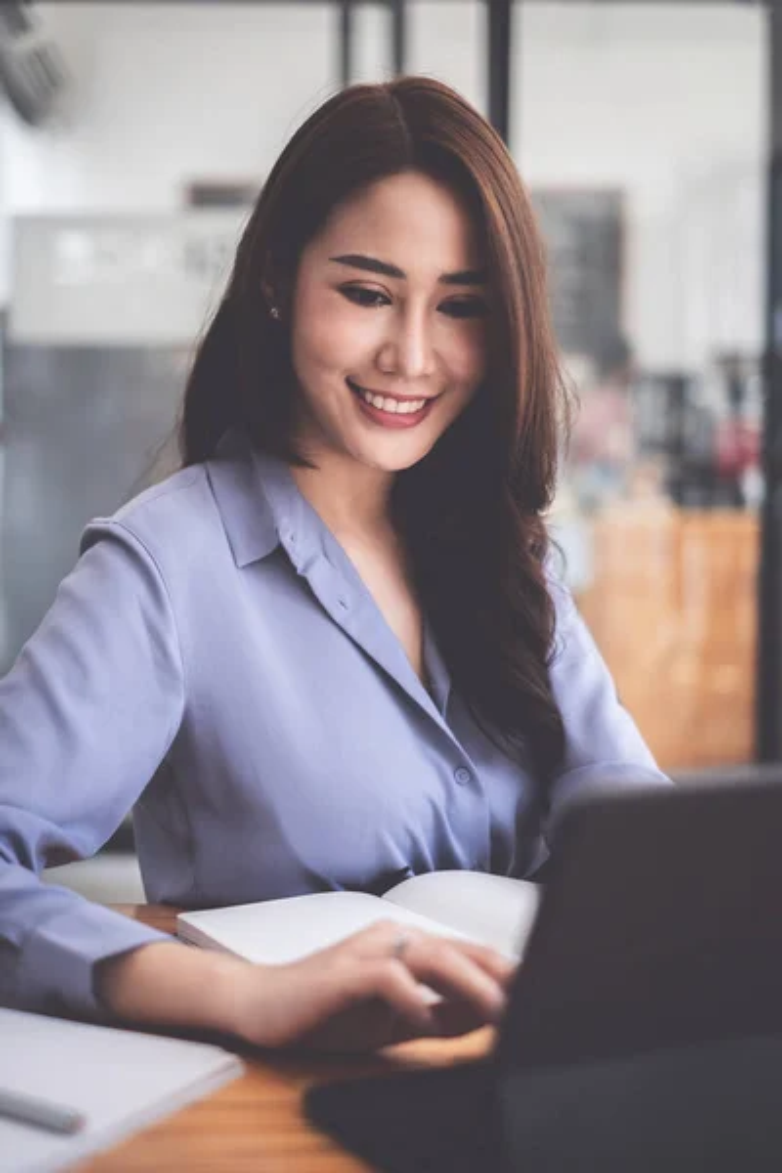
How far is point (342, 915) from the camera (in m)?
1.236
